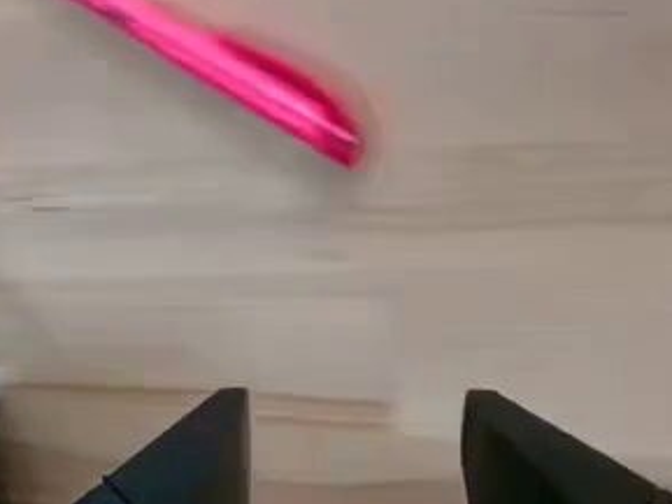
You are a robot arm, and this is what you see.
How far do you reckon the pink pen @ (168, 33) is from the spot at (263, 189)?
around 5 centimetres
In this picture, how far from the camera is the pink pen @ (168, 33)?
around 21 centimetres
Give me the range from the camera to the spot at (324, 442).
around 24 centimetres
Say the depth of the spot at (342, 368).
around 23 centimetres
